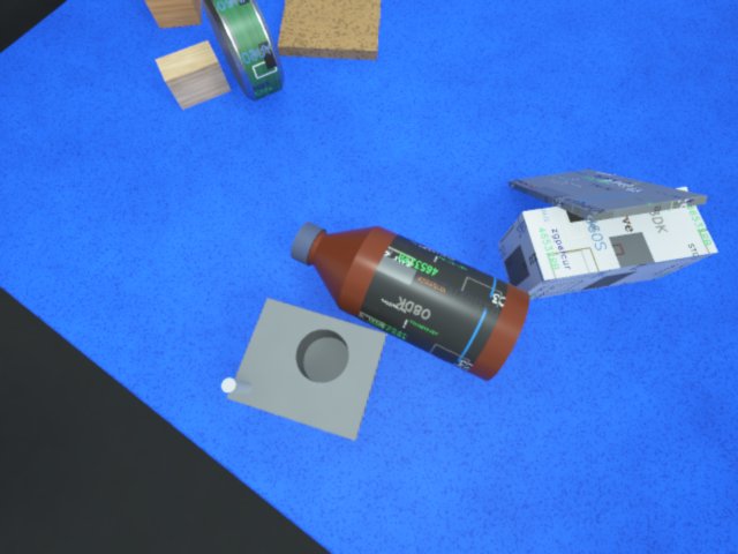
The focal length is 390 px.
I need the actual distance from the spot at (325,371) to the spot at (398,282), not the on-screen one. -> Approx. 83mm
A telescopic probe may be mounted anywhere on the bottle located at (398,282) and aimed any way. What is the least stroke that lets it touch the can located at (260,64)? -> Approx. 134mm
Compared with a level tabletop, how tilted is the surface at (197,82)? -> Approx. 90°
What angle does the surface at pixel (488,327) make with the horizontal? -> Approx. 17°
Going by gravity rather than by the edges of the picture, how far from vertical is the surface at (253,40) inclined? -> Approx. 40°
